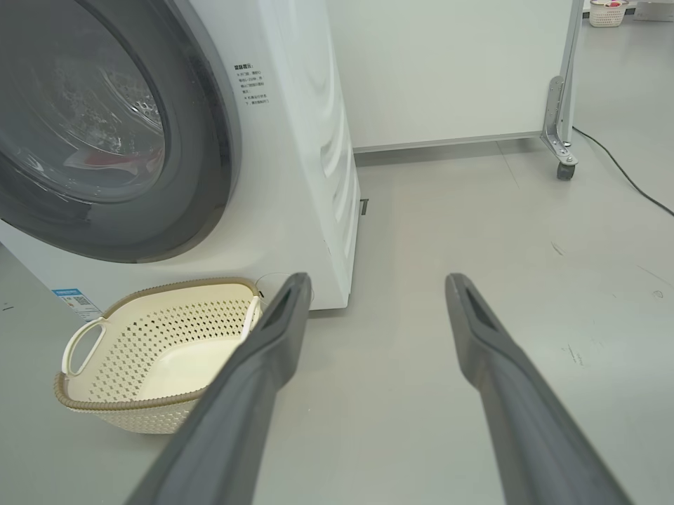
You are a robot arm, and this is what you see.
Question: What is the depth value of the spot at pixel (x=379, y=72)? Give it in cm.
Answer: Estimated at 96.9 cm.

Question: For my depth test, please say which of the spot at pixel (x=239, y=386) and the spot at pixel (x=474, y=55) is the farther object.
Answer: Farther: the spot at pixel (x=474, y=55)

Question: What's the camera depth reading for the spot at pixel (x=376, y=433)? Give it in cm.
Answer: 46.2 cm or so.

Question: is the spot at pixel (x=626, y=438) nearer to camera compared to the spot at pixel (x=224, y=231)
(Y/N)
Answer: Y

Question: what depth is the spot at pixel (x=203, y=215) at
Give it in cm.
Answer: Maybe 50.2 cm.

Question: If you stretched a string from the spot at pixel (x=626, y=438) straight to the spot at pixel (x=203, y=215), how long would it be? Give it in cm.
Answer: Around 62.7 cm.

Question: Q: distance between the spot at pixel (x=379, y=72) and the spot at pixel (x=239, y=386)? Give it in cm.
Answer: Around 104.4 cm.

